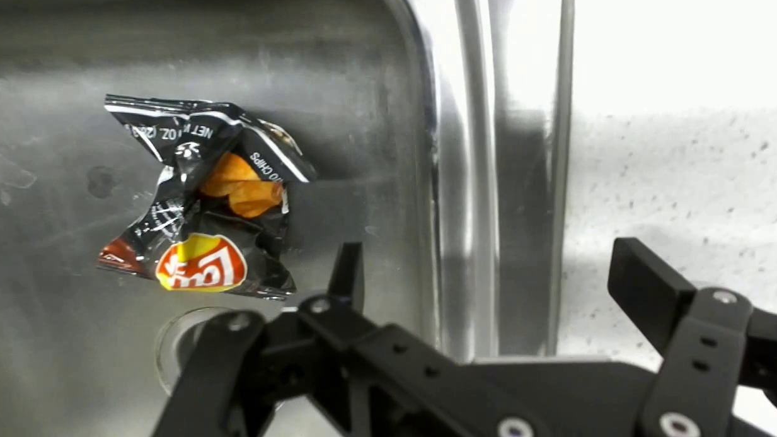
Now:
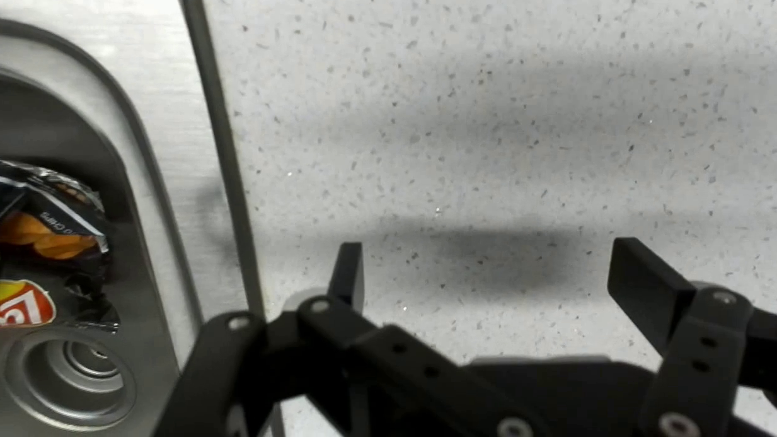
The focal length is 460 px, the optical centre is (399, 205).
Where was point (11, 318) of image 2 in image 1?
[209, 275]
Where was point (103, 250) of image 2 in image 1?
[284, 210]
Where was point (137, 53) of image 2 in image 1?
out of view
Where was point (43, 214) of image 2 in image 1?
[253, 156]
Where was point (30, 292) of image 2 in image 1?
[225, 249]
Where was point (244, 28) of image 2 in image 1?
out of view
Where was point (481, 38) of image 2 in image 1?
out of view
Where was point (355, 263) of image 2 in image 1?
on the gripper
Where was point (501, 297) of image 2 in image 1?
out of view
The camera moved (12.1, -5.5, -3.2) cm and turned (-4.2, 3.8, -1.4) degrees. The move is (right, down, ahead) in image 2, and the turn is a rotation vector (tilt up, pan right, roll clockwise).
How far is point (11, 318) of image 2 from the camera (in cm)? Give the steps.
Same point in image 1: (209, 275)
Lens distortion: small
Corrected for the turn = (209, 275) rotated by (4.2, -3.8, 1.4) degrees = (173, 237)
Disparity in x = 173 − 11 = 162 px
Pixels from centre = 173 − 399 = -226 px
Depth = (focal length × move right − pixels from centre × move ahead) / disparity = (460 × 12.1 − (-226) × (-3.2)) / 162 = (5566 − 723.2) / 162 = 4842.8 / 162 = 29.9 cm
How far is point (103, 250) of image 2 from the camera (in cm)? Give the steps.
Same point in image 1: (284, 210)
Lens distortion: small
Corrected for the turn = (284, 210) rotated by (4.2, -3.8, 1.4) degrees = (251, 173)
Disparity in x = 251 − 103 = 148 px
Pixels from centre = 251 − 399 = -148 px
Depth = (focal length × move right − pixels from centre × move ahead) / disparity = (460 × 12.1 − (-148) × (-3.2)) / 148 = (5566 − 473.6) / 148 = 5092.4 / 148 = 34.4 cm
